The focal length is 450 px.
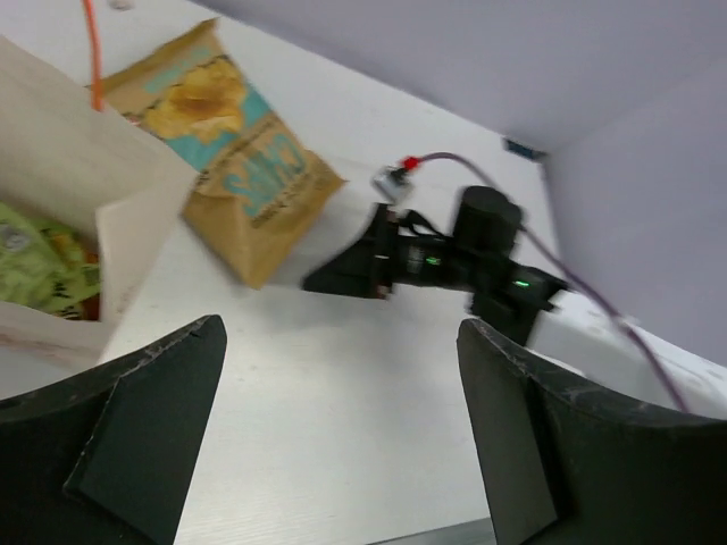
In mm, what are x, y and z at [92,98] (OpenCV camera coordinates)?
(-140, -95, 236)

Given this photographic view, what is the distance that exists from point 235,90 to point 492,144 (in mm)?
580

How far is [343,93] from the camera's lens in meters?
0.714

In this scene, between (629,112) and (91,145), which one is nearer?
(91,145)

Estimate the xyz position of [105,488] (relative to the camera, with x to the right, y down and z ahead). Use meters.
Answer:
(-0.046, 0.039, 0.082)

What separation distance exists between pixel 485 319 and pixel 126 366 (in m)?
0.418

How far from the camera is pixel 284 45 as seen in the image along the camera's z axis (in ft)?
2.219

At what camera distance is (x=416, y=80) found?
783 mm

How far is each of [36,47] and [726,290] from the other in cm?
101.4

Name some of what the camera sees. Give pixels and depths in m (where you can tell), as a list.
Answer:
- orange cord handle (94, 63)
- green sachet (46, 267): 0.380 m

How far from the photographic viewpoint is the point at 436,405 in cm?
63.4

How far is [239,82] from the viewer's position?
506 mm

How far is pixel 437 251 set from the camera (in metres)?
0.498

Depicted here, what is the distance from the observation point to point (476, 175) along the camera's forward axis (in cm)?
84.0

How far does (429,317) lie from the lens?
2.215 ft

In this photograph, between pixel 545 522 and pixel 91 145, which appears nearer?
pixel 545 522

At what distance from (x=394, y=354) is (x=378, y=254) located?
0.204m

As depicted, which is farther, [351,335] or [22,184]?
[351,335]
